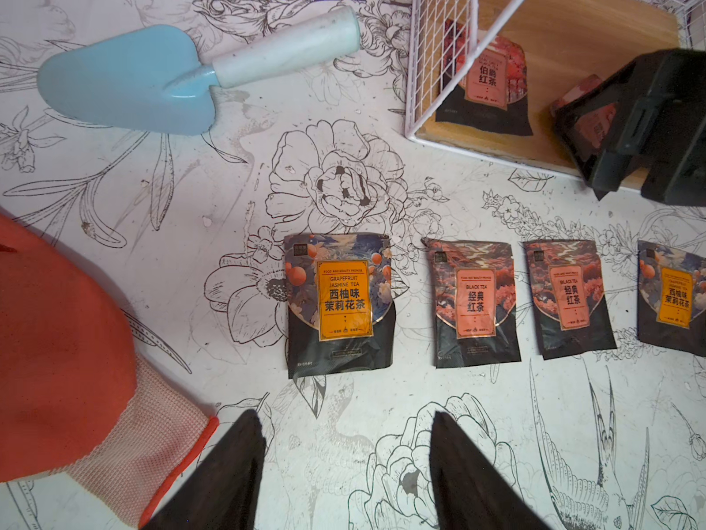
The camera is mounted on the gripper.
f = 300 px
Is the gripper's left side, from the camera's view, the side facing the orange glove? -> yes
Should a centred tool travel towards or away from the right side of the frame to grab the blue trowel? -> away from
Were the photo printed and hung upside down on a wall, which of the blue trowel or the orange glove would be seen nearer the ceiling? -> the orange glove
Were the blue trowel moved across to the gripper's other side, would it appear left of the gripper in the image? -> no
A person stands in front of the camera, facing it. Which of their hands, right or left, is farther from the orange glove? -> left
